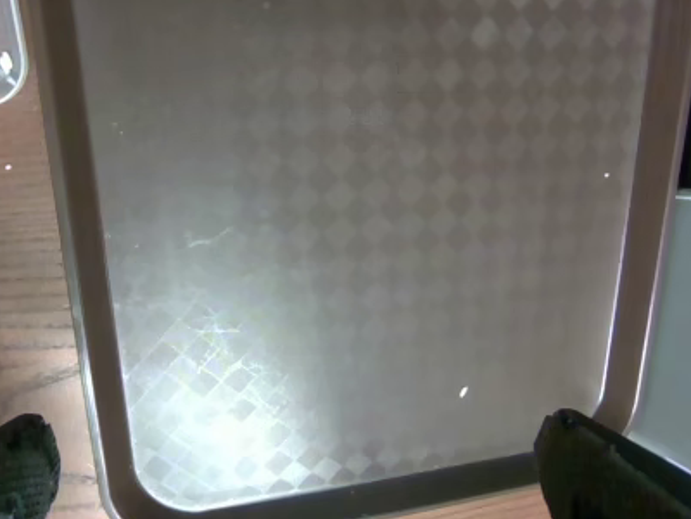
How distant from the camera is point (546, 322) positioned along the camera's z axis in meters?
0.324

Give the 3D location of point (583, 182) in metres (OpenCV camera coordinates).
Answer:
(0.123, -0.040, 0.303)

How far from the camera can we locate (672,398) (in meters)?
0.328

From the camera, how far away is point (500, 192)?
0.291 m

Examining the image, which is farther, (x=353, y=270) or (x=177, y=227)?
(x=353, y=270)

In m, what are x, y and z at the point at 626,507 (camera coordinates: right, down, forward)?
(0.034, 0.031, 0.073)

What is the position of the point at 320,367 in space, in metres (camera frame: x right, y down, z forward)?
(-0.014, 0.055, 0.289)

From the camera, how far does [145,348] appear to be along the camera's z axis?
10.14 inches

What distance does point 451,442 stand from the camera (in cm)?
33.0

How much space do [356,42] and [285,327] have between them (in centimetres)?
13.7

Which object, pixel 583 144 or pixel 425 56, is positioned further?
pixel 583 144

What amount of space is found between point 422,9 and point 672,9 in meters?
0.130

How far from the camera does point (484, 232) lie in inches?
11.61

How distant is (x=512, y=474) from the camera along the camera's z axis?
1.133 feet

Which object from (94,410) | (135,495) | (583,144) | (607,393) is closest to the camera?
(94,410)

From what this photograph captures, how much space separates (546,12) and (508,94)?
41 mm

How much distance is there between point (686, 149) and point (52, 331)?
0.323 m

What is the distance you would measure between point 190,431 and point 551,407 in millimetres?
209

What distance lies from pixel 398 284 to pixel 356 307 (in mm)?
24

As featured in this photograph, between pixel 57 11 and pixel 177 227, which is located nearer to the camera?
pixel 57 11

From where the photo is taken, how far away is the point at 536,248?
30.7cm

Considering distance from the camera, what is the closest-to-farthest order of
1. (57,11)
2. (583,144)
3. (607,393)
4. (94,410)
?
(57,11) → (94,410) → (583,144) → (607,393)

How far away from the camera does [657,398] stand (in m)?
0.337
